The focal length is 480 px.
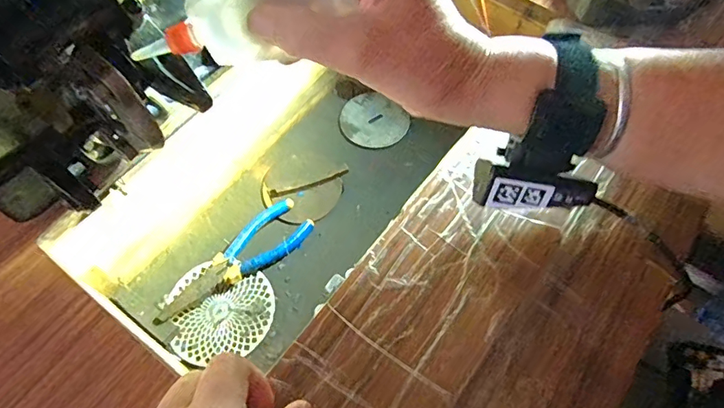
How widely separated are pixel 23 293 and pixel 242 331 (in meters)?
0.228

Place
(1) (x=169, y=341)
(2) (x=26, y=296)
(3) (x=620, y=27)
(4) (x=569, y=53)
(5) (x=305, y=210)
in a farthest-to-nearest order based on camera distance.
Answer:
(5) (x=305, y=210), (1) (x=169, y=341), (3) (x=620, y=27), (2) (x=26, y=296), (4) (x=569, y=53)

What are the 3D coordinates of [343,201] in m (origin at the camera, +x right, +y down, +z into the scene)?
(-0.023, -0.003, 0.567)

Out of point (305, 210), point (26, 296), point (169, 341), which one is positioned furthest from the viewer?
point (305, 210)

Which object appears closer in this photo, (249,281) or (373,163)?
(249,281)

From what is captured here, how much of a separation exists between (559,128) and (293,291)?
13.03 inches

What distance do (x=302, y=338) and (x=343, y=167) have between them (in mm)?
305

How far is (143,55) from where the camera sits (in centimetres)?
26.4

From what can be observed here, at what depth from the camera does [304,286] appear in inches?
20.35

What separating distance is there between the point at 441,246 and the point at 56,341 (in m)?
0.249

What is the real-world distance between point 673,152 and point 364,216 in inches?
13.22

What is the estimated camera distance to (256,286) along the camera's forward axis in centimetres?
52.1

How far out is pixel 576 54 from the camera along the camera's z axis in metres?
0.263

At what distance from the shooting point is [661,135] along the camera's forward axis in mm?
271

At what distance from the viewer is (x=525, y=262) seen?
32.2 centimetres

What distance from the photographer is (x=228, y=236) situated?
0.552 metres

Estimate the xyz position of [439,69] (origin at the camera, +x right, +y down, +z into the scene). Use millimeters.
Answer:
(39, -69, 249)

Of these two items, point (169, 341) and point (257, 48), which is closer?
point (257, 48)

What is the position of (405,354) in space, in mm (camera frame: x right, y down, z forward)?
(26, 91, 290)

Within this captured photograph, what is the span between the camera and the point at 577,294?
312mm

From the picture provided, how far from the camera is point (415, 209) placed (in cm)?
34.0

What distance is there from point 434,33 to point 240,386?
195 mm

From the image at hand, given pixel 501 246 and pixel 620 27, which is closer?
pixel 501 246
